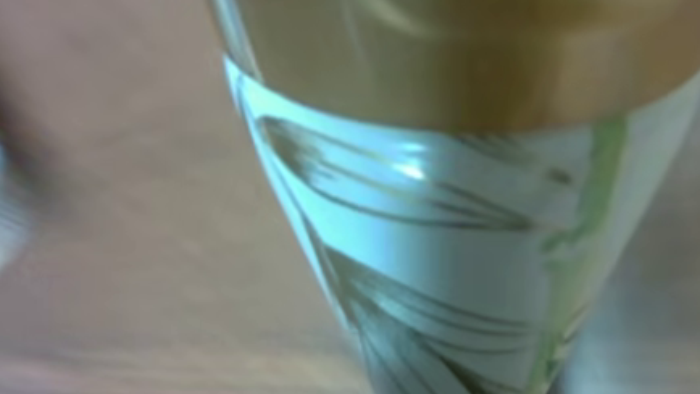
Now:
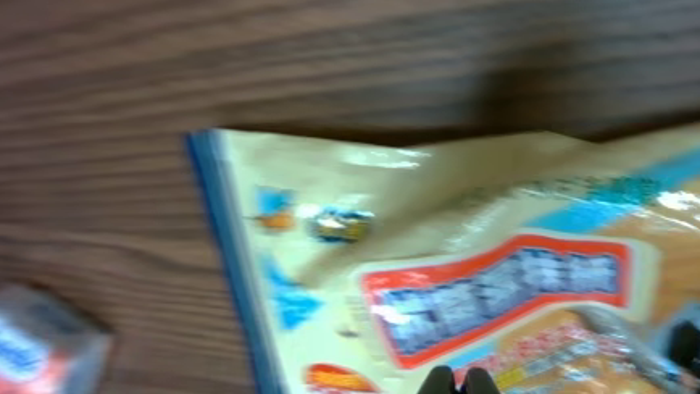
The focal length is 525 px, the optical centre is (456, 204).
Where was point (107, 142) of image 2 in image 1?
out of view
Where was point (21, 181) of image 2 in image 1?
out of view
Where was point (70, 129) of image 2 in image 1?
out of view
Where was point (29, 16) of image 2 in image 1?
out of view
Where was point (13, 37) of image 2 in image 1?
out of view
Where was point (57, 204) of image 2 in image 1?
out of view
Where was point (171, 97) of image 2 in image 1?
out of view
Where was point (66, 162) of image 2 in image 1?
out of view
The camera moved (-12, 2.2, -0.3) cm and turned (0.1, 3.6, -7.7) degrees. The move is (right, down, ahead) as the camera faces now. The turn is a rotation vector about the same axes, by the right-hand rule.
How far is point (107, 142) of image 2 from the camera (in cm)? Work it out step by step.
In image 1: out of view, so can't triangulate
Estimated depth ≈ 21.4 cm
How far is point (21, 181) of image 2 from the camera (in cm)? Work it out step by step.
In image 1: out of view, so can't triangulate
Estimated depth ≈ 22.7 cm
